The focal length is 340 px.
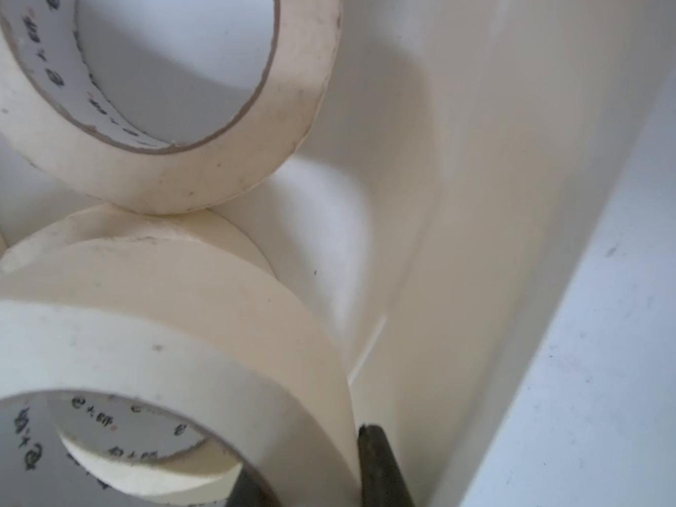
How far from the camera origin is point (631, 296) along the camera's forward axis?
19.6 centimetres

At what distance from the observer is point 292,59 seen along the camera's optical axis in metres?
0.10

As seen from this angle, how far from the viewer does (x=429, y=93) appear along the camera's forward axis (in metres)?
0.14

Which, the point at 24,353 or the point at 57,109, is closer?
the point at 24,353

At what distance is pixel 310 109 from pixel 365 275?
80mm

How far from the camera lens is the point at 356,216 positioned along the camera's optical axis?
0.15 m

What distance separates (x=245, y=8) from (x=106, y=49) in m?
0.06

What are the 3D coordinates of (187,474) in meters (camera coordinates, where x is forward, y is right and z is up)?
(0.133, -0.062, -0.085)

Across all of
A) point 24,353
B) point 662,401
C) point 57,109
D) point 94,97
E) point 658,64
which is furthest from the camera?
point 662,401

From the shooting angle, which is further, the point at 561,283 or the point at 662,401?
the point at 662,401

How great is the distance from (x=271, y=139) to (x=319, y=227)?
2.15 inches

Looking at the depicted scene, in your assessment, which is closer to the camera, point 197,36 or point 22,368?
point 22,368

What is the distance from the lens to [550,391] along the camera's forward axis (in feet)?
0.67

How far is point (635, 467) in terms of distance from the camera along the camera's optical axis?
232 millimetres

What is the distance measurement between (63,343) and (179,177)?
0.06 m

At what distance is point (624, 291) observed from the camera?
19.4cm

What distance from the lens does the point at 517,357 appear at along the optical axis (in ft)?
0.63

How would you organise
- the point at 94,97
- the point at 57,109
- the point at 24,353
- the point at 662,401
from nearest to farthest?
the point at 24,353 → the point at 57,109 → the point at 94,97 → the point at 662,401

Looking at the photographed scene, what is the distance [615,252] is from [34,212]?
0.902 ft

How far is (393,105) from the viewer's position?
0.14 metres

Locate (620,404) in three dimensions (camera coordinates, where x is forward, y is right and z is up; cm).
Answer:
(21.5, 16.5, -8.3)

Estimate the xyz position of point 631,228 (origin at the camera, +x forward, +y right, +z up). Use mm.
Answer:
(185, 145, 11)

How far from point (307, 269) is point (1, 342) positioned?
0.11 m
